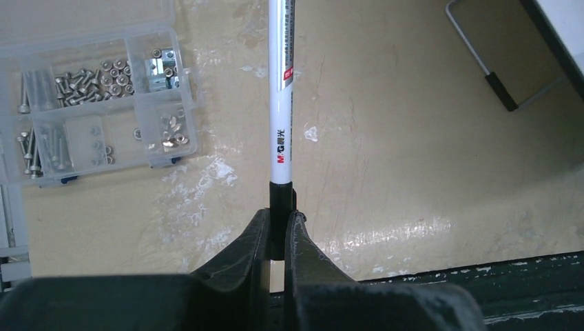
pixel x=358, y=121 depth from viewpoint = 35 cm
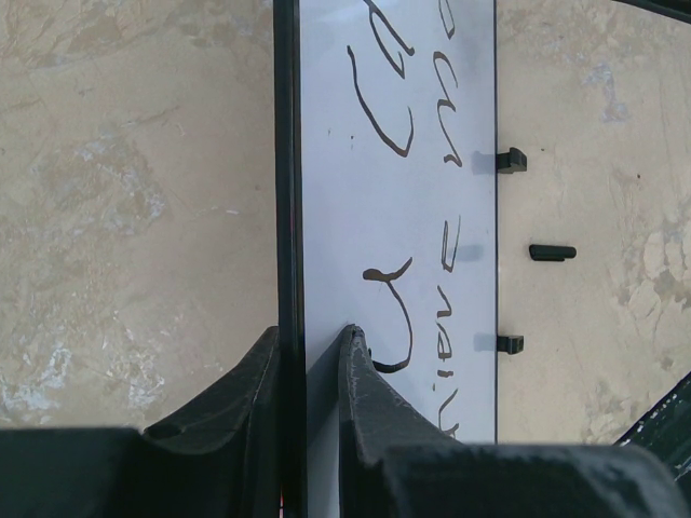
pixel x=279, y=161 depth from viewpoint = 12 cm
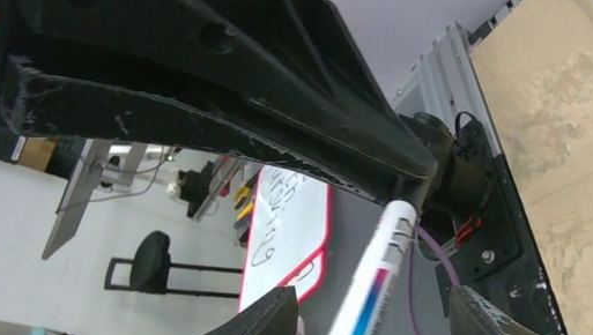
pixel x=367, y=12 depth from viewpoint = 71 cm
